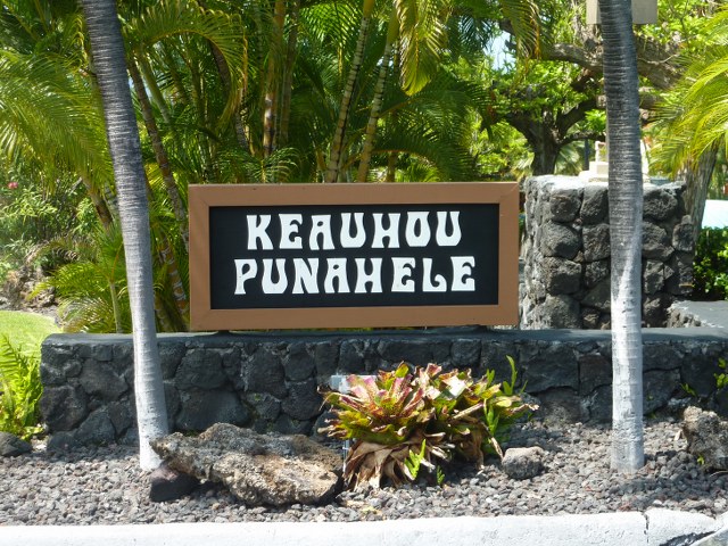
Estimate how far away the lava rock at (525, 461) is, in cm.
980.0
